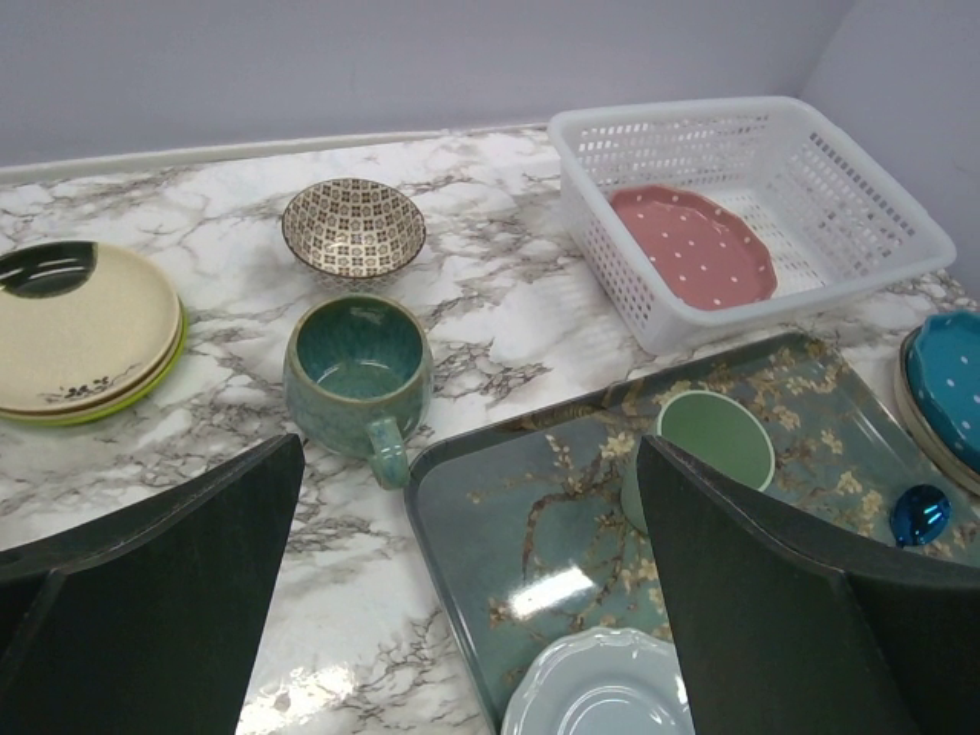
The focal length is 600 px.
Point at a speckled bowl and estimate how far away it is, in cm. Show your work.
Position in the image: (354, 225)
Edges: (311, 187), (397, 273)
Span in pixels = √((397 − 311)² + (273 − 187)²) = 122 px
Actual span ≈ 10.2 cm
Depth = focal length × actual span ÷ span in pixels = 600 × 10.2 ÷ 122 = 50.2 cm
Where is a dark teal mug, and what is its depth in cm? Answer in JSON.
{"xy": [357, 365], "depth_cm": 47.4}
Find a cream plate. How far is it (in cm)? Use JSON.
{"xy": [77, 325], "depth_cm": 44.2}
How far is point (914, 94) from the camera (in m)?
0.753
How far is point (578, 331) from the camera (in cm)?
55.7
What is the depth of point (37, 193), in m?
0.531
